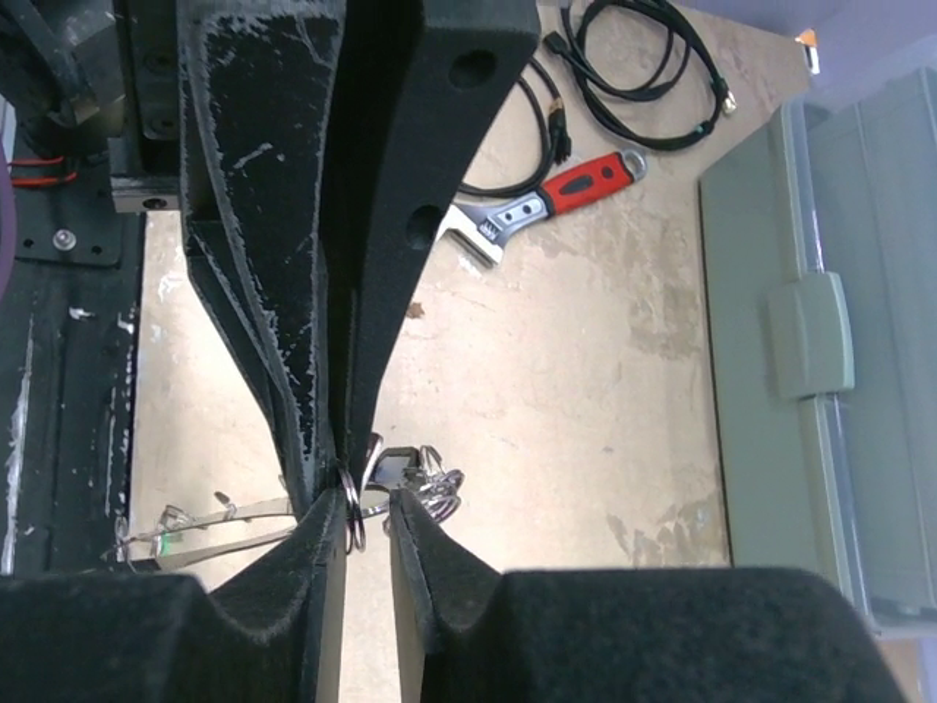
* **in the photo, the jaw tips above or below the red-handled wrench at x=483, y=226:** below
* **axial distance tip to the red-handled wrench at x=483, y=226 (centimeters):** 37
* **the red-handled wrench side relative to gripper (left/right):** right
